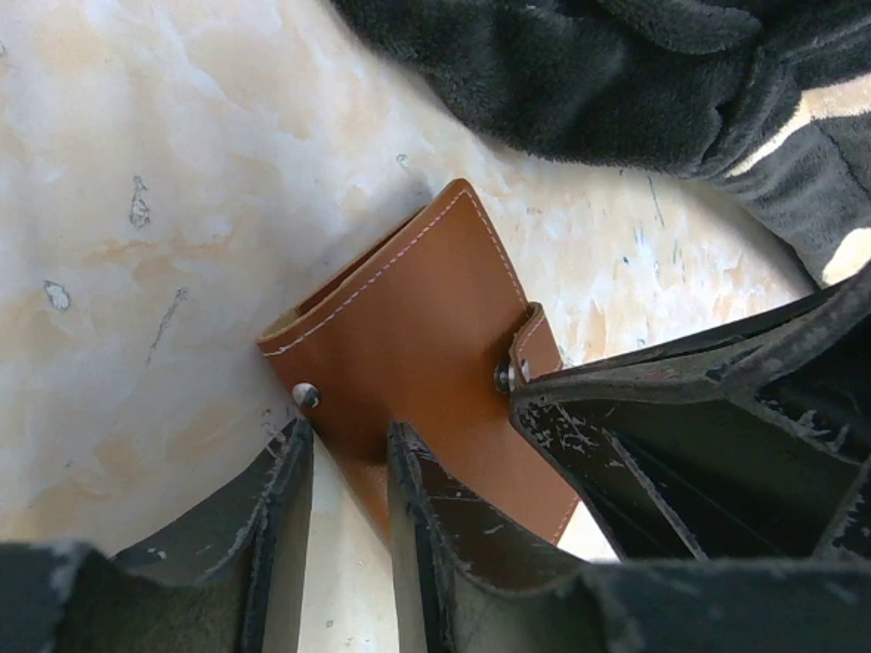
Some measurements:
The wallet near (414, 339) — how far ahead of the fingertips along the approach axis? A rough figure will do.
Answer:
Estimated 2 centimeters.
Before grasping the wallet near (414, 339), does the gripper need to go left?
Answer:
No.
